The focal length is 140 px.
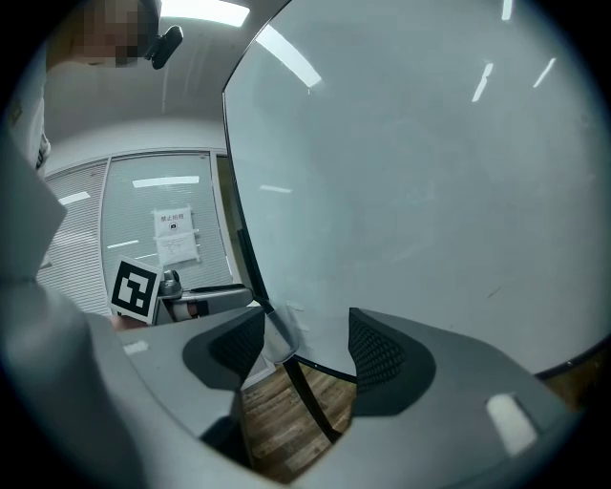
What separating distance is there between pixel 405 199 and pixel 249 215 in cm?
27.8

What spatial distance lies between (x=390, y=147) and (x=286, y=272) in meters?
0.22

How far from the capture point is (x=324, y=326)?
0.672ft

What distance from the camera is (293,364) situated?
11.71 inches

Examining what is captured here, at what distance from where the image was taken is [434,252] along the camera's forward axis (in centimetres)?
10.1

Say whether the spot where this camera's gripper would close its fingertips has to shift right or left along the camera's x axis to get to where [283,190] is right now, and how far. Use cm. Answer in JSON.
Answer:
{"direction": "left", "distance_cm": 2.7}

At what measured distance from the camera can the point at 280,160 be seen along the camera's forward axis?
205 mm

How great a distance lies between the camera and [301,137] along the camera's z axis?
0.560 feet

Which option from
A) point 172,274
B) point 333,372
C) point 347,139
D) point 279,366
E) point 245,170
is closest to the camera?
point 347,139

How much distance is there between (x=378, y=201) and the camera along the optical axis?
12.7cm

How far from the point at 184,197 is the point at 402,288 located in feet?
5.20

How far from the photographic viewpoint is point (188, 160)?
111.5cm

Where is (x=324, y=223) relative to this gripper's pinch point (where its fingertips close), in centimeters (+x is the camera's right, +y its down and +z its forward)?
(3.0, -7.6, 6.7)

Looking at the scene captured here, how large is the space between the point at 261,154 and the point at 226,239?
1.20 meters

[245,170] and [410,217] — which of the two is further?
[245,170]

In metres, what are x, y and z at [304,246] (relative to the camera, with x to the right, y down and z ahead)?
(-0.002, 0.007, 0.204)

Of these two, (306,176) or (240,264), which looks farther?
(240,264)

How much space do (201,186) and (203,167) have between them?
23.6cm

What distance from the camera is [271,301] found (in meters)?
0.29

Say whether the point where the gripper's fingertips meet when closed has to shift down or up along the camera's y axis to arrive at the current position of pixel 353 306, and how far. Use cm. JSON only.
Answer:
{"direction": "down", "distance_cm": 2.7}

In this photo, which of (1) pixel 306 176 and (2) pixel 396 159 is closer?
(2) pixel 396 159

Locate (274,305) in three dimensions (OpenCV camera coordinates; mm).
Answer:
(-66, 136, 290)

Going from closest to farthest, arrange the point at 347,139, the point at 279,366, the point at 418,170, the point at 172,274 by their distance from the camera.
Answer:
1. the point at 418,170
2. the point at 347,139
3. the point at 172,274
4. the point at 279,366

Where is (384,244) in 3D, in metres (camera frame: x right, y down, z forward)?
(0.077, 0.002, 0.131)

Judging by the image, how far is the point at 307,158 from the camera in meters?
0.17

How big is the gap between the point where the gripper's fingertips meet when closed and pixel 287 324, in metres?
0.17

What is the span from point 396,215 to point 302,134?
0.16m
